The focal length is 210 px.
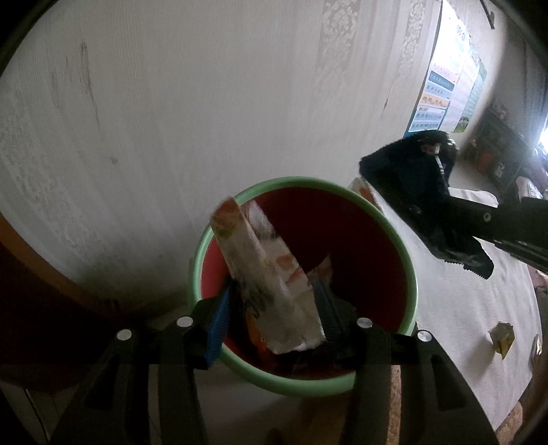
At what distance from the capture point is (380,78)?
0.343m

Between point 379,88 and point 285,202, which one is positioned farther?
point 379,88

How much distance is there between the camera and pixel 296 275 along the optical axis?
13.1cm

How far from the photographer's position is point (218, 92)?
0.241 meters

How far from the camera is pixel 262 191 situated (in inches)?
10.17

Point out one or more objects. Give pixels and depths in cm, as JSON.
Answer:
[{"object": "green-rimmed bin", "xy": [409, 274], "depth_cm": 19.2}]

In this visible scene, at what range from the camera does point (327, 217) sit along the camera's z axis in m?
0.286

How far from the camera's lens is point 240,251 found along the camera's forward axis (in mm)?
113

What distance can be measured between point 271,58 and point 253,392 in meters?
0.776

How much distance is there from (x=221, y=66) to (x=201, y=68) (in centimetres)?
2.7

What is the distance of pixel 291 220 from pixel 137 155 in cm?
24.7

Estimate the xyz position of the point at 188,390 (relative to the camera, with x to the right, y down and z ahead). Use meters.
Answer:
(-0.024, 0.045, 0.044)

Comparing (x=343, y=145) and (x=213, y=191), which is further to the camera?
(x=343, y=145)

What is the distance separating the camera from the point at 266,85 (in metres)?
0.266

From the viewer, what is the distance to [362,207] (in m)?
0.252

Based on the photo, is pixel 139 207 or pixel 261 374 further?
pixel 139 207

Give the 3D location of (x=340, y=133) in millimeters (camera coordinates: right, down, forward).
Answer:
(152, -225, 433)

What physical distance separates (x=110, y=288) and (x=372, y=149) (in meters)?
0.805
